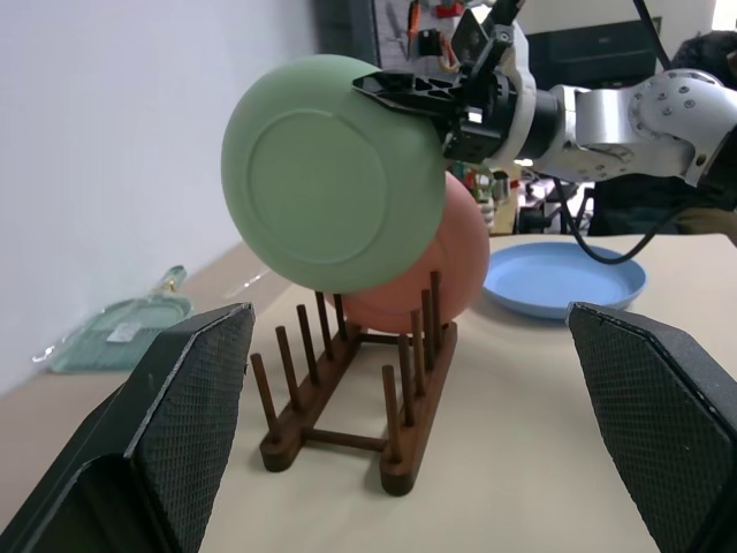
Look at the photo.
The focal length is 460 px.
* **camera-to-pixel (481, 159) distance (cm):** 32.0
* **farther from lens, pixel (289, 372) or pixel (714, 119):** pixel (289, 372)
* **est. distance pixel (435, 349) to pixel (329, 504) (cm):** 17.9
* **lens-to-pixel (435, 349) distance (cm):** 43.5
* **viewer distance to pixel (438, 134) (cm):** 31.7
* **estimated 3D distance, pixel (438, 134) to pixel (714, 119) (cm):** 17.5
